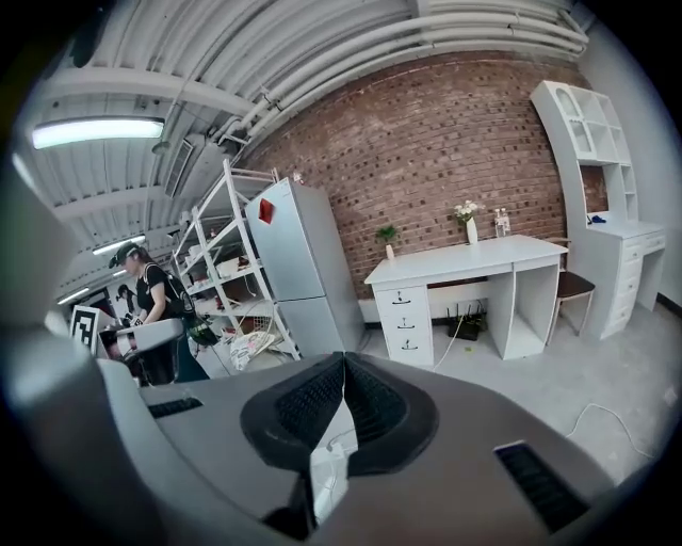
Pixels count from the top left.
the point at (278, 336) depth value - 149 cm
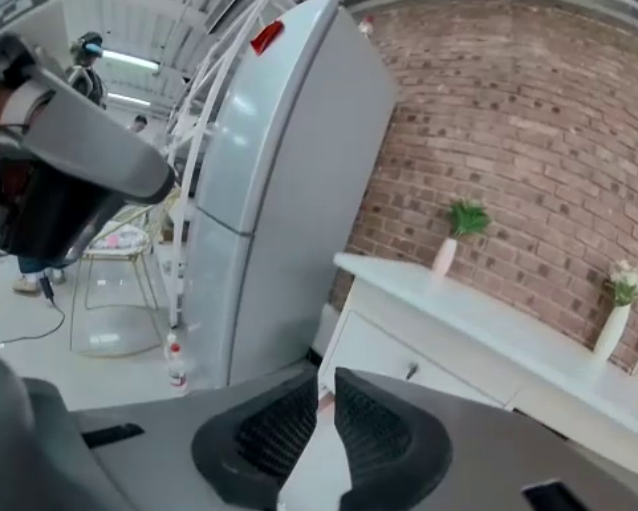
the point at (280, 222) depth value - 62 cm
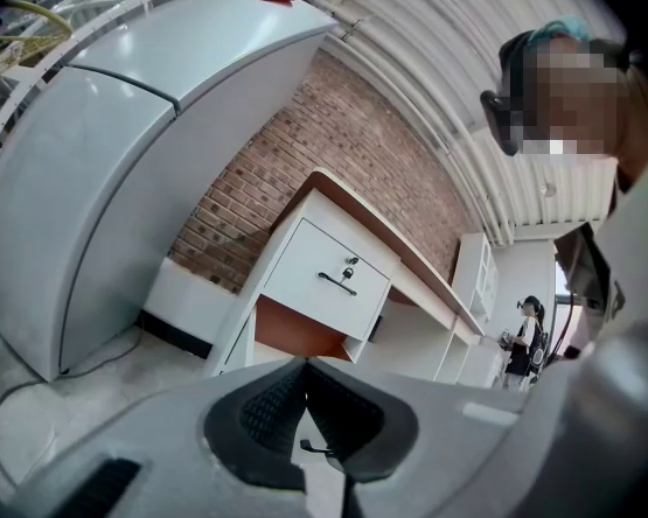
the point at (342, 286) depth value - 41 cm
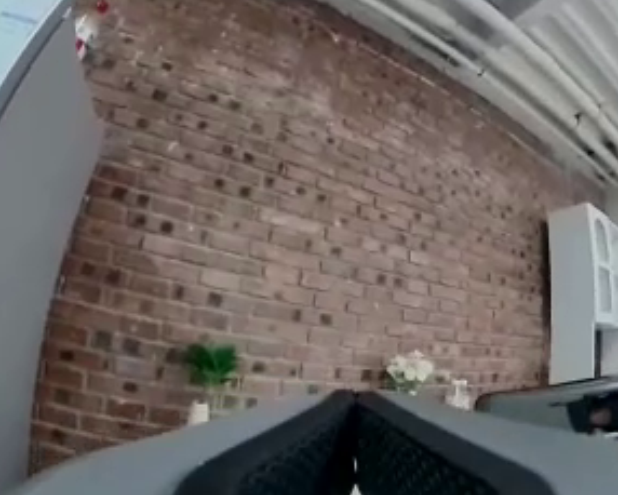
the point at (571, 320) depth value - 139 cm
